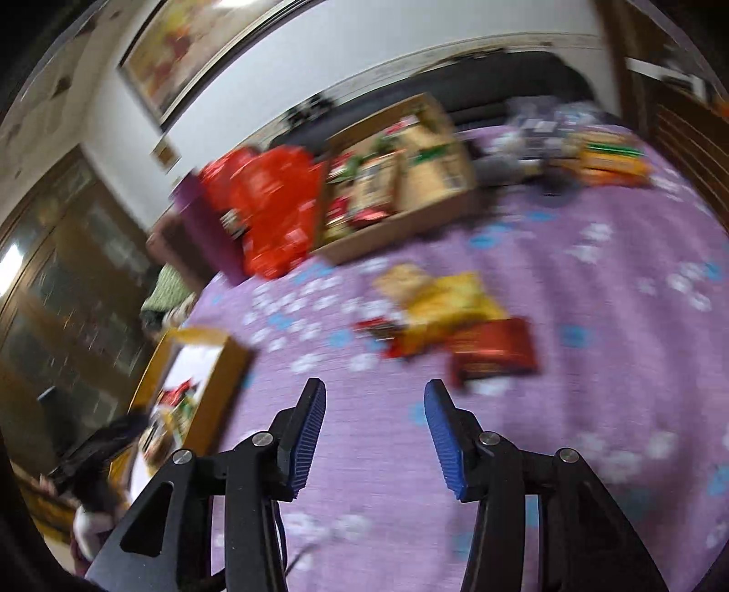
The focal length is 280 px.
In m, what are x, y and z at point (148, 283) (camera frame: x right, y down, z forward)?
(-2.581, -0.340, 2.480)

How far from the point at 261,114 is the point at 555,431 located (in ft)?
6.697

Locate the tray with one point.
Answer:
[201, 364]

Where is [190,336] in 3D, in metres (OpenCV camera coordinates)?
(-0.285, 0.036, 0.375)

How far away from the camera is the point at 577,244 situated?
0.210 meters

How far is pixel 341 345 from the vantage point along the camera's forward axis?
27.2 centimetres

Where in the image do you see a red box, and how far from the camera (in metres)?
[495, 353], 0.168 metres

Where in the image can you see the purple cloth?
(592, 319)

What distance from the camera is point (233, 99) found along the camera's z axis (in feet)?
4.217

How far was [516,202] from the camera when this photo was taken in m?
0.284

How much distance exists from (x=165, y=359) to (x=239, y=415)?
0.253 meters

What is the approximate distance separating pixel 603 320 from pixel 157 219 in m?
3.543

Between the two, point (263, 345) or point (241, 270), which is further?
point (241, 270)

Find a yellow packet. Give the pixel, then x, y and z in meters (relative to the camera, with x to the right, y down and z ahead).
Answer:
(449, 303), at (0.060, -0.008, 0.212)

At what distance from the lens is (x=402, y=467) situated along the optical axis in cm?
17.6

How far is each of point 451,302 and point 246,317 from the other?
0.991 ft

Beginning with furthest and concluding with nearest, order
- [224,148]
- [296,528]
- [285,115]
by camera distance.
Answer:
[224,148], [285,115], [296,528]

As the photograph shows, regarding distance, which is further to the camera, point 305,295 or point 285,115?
point 285,115

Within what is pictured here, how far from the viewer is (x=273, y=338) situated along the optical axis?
1.074 ft

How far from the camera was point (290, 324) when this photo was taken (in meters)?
0.328

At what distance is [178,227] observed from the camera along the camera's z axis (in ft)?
3.680

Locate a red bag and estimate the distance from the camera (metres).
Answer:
(274, 205), 0.367 metres
